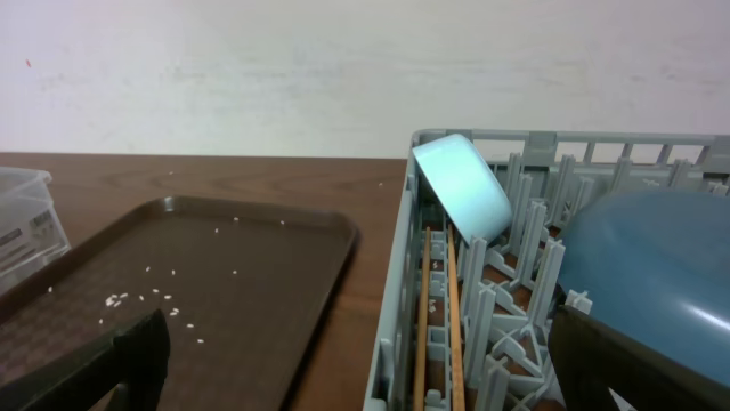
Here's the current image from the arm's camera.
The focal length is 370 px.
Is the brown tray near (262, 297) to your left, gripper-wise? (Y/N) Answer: Y.
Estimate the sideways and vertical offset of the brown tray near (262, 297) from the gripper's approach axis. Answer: Left 9.4 cm; down 15.4 cm.
